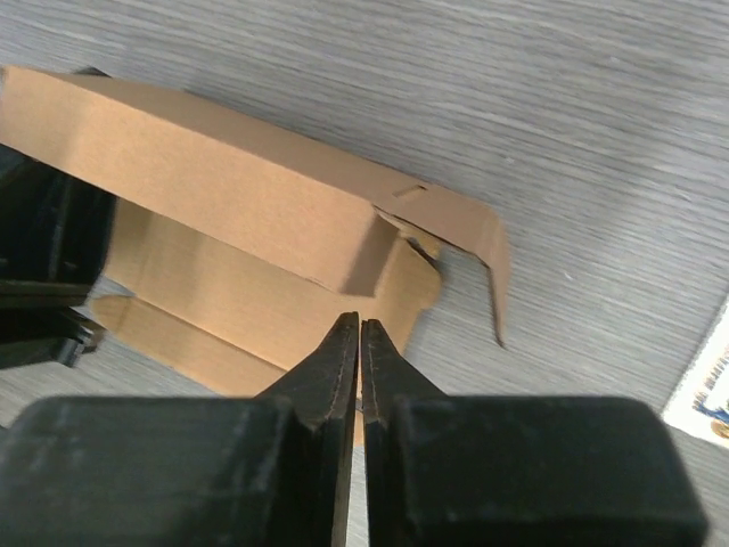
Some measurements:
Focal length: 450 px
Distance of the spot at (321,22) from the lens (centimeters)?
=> 18.5
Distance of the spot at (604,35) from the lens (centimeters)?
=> 15.8
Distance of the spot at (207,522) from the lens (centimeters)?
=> 3.1
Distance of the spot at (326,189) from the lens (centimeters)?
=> 11.7
